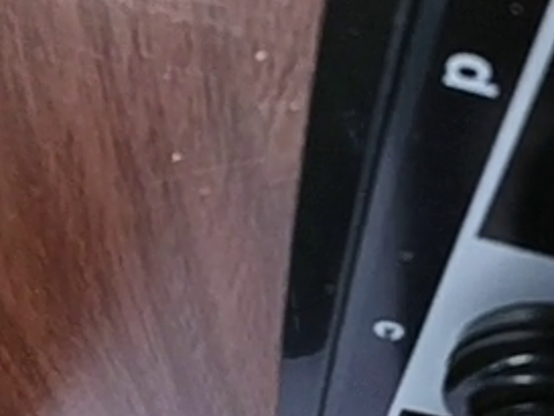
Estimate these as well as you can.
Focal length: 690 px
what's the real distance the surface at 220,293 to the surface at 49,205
28 mm
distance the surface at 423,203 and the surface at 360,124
9 mm
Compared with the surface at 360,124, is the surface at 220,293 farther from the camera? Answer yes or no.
yes
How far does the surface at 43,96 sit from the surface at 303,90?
33 mm
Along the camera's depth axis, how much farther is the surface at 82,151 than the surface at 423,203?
32 mm
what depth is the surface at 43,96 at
81 mm
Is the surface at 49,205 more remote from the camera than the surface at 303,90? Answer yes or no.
yes
